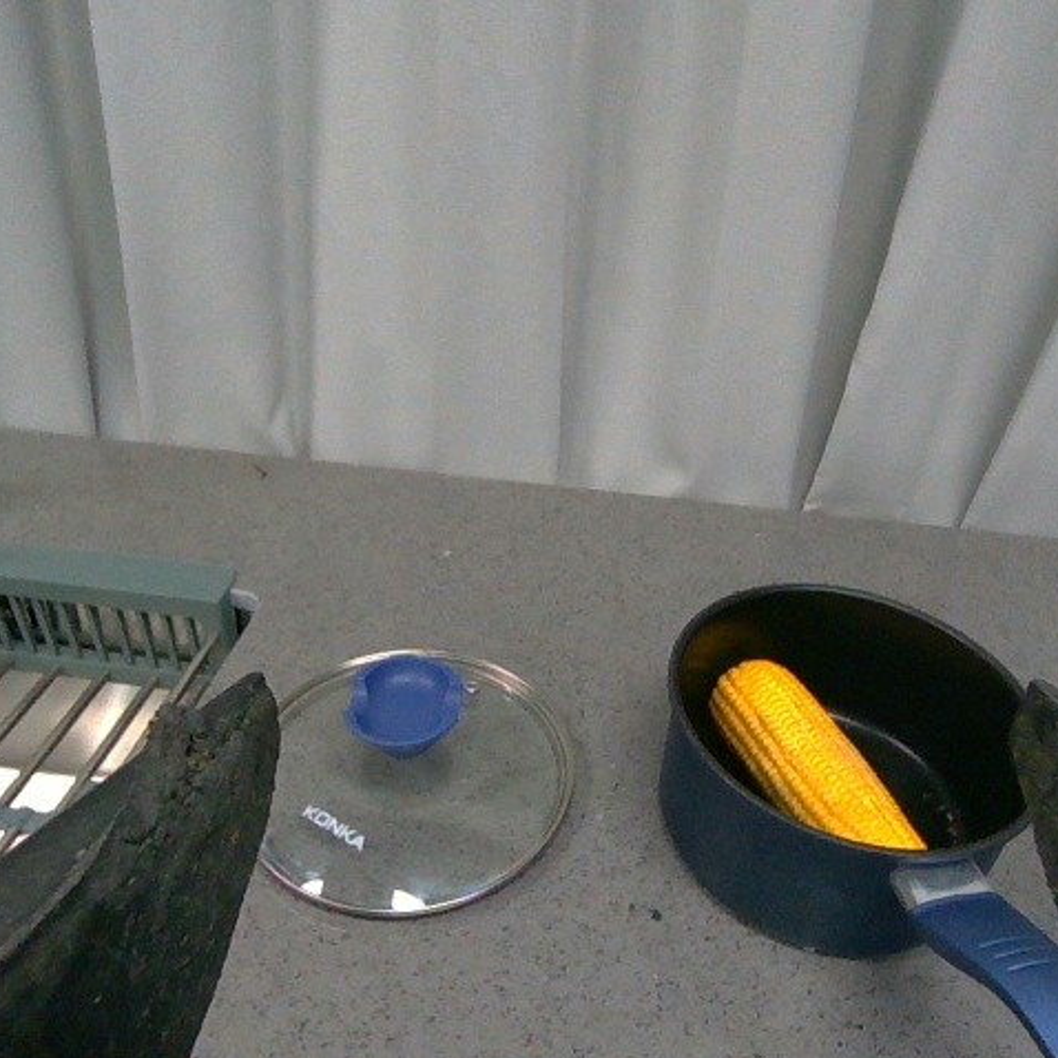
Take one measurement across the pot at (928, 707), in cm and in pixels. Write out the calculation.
True size ≈ 15.8 cm
Edges: (846, 957), (980, 648)
Apparent size = √((980 − 846)² + (957 − 648)²) = 337 px
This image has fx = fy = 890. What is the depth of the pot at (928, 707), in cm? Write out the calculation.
Depth = focal length × true size / apparent size = 890 × 15.8 / 337 = 41.7 cm
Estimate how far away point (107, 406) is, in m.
0.748
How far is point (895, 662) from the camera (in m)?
0.468
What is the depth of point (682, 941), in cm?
39.1
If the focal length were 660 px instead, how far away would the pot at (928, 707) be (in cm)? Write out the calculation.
Depth = focal length × true size / apparent size = 660 × 15.8 / 337 = 30.9 cm
